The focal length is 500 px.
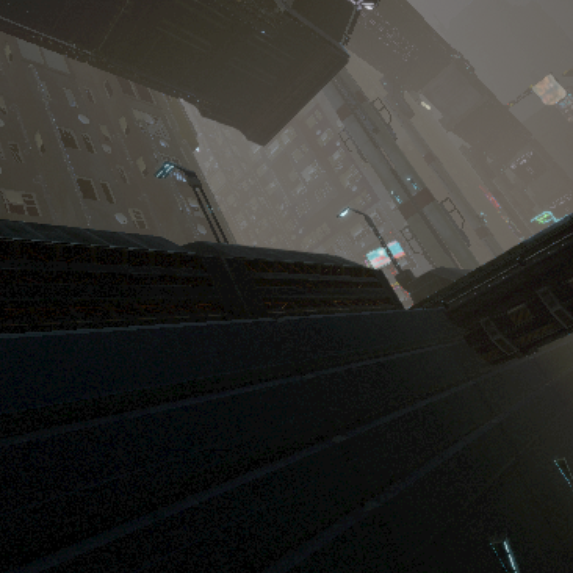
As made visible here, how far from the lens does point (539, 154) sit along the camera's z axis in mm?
86786

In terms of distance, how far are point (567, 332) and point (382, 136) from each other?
87.1ft

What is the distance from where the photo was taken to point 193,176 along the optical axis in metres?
14.1

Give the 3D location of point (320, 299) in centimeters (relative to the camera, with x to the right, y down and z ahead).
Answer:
(59, 27, 1013)

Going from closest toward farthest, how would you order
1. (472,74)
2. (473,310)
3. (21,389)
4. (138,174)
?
(21,389) < (473,310) < (138,174) < (472,74)

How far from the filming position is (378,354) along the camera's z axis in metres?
9.73

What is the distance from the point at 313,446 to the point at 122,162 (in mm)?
23768

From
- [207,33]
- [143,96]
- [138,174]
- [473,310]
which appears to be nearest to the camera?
[473,310]

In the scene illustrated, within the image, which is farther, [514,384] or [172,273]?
[514,384]

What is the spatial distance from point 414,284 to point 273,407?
46.8 ft

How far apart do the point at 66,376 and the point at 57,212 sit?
60.0ft

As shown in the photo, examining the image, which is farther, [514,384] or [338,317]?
[514,384]

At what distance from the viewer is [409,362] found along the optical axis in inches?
398

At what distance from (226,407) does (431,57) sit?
194ft

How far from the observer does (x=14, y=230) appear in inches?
224

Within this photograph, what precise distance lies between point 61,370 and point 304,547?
330cm

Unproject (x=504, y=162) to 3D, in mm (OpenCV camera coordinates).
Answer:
(32540, -19044, 84195)

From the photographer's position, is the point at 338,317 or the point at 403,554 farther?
the point at 338,317

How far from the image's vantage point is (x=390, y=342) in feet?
32.8

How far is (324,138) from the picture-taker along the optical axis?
2431 inches

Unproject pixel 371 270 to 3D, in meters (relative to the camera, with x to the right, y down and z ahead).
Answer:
(1.96, -0.39, 12.67)

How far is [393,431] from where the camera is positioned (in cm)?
823

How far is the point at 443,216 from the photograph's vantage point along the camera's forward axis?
113 feet
